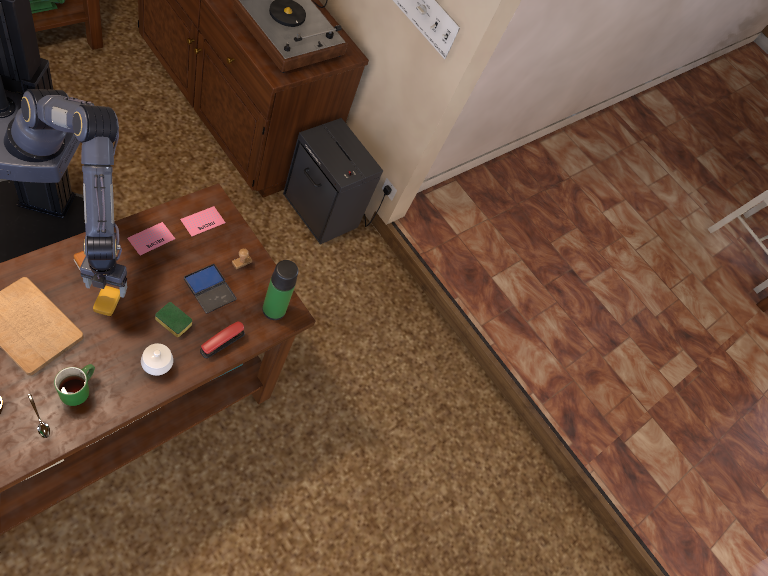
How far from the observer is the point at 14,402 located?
1.768 m

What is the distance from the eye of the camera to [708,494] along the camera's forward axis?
120.18 inches

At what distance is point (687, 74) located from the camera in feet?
15.645

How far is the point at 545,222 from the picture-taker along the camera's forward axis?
11.854ft

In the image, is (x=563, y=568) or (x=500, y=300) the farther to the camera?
(x=500, y=300)

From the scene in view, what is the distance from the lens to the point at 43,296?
1910 mm

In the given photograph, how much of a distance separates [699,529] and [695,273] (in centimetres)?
147.3

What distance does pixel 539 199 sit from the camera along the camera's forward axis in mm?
3688

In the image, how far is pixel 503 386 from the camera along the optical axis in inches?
121.19

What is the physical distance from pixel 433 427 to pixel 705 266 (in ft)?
6.628

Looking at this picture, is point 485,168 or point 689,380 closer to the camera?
point 689,380

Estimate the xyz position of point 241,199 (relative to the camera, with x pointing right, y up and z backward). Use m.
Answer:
(-0.702, 0.436, -3.226)

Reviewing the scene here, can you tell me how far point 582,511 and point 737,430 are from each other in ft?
3.266

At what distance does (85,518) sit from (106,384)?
79.7 centimetres

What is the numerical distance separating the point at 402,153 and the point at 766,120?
10.909ft

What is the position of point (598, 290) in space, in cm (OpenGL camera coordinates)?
(114.0, -1.3, -348.0)

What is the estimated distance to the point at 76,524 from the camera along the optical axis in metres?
2.339

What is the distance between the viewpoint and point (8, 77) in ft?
6.658

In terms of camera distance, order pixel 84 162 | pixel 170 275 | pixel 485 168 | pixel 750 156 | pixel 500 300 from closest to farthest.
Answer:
pixel 84 162 < pixel 170 275 < pixel 500 300 < pixel 485 168 < pixel 750 156

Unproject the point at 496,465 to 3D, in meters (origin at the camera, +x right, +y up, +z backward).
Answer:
(0.503, -0.793, -2.923)

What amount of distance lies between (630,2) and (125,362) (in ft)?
9.141

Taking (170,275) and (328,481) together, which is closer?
(170,275)

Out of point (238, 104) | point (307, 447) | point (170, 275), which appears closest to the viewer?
point (170, 275)
